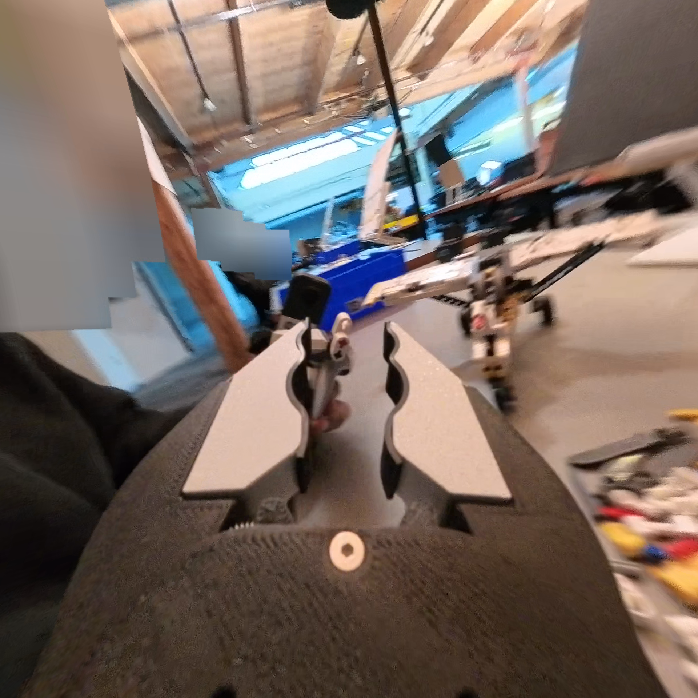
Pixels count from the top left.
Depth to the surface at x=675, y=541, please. It's roughly 12.8 cm from the lens.
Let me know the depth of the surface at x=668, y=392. About 20.1 cm.
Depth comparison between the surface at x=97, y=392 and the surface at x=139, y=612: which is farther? the surface at x=97, y=392
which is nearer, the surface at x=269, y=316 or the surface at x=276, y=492 Closer: the surface at x=276, y=492
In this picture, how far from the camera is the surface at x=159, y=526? It's about 5.7 cm away.
